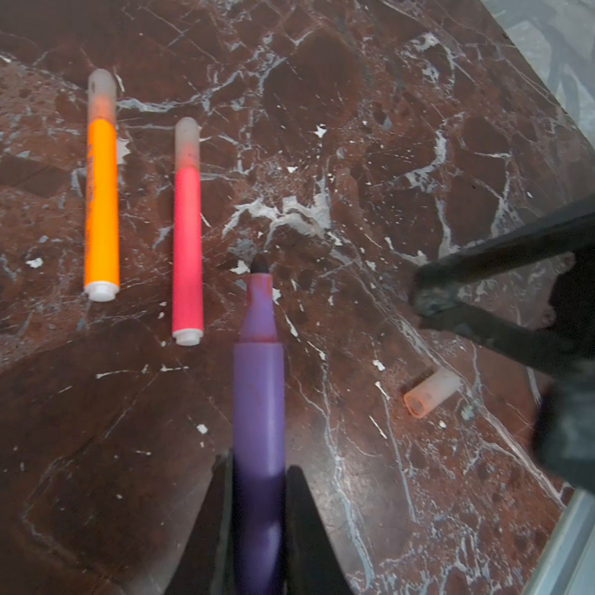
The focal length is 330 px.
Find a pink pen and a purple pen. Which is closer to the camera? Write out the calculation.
Pink pen: at (188, 253), depth ≈ 18.4 cm
Purple pen: at (258, 352), depth ≈ 9.3 cm
Compare the depths: 9.3 < 18.4
Closer: purple pen
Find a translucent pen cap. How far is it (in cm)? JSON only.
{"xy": [188, 129], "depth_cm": 20.8}
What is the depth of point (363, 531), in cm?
17.8
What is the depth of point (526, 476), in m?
0.23
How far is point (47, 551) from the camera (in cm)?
13.4
